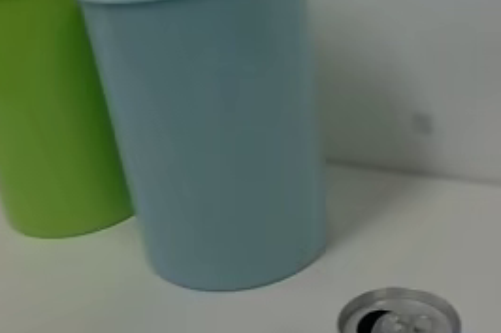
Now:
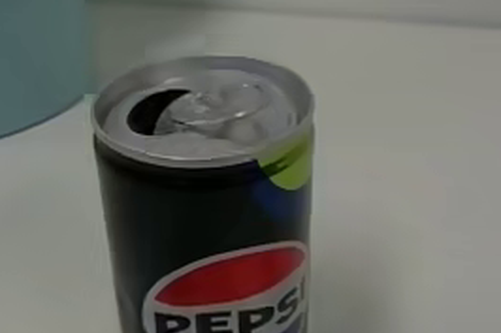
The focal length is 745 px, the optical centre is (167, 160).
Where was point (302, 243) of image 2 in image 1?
out of view
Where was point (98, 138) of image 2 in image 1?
out of view
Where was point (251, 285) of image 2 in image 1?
out of view
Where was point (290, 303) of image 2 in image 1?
out of view
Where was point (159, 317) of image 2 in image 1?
out of view
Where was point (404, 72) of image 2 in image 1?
out of view
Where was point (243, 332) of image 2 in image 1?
out of view
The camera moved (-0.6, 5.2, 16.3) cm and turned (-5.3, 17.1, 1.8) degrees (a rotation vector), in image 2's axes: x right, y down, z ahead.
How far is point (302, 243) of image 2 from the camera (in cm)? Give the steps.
Same point in image 1: out of view, so can't triangulate
Depth by eye ~ 18.0 cm
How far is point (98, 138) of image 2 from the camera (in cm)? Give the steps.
Same point in image 1: out of view, so can't triangulate
Depth by eye ~ 16.7 cm
